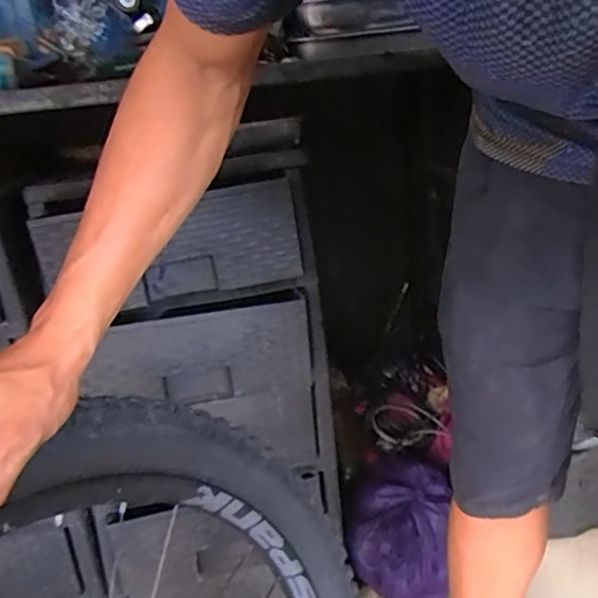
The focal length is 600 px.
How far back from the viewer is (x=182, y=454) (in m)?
0.51

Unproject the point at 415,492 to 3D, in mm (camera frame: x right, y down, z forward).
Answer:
(205, 332, 1047)

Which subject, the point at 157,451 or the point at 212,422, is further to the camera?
the point at 212,422

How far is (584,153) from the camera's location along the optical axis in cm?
45.2

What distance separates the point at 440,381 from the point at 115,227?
1010 mm

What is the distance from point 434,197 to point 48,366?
3.203 feet

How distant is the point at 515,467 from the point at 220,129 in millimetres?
452

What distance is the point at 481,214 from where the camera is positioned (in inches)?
21.81

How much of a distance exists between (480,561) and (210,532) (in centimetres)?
39.7

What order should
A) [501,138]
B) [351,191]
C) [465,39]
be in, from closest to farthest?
1. [465,39]
2. [501,138]
3. [351,191]

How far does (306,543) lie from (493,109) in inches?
18.17

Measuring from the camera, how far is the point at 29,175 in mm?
1060

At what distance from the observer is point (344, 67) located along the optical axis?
738 mm

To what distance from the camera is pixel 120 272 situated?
0.43 meters

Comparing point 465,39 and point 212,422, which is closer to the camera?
point 465,39

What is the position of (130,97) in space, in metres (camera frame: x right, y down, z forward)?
(-0.117, -0.142, 0.418)

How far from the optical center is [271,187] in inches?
29.02

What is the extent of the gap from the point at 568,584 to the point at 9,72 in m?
1.16

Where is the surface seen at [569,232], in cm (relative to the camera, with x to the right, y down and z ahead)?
(23.3, -5.8, 49.6)

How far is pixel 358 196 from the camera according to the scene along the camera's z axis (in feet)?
3.93

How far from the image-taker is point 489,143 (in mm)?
528

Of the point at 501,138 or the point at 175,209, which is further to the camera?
the point at 501,138

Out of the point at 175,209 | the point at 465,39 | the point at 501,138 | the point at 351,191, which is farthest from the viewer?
the point at 351,191
